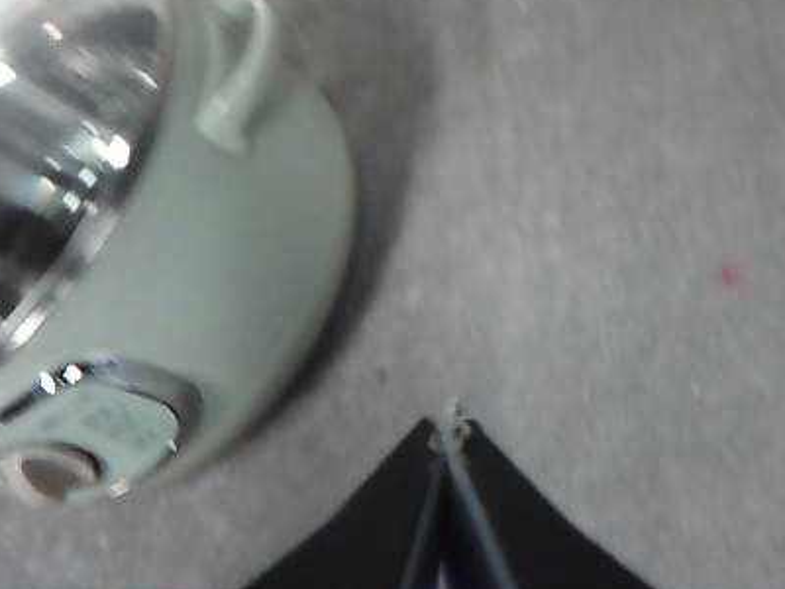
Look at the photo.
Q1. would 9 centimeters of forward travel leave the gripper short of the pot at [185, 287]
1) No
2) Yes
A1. 2

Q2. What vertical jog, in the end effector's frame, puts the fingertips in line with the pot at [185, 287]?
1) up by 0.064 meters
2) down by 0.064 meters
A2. 2

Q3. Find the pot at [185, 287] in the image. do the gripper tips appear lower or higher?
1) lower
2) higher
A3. 1

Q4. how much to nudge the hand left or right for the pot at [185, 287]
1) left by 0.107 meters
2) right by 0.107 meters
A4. 1

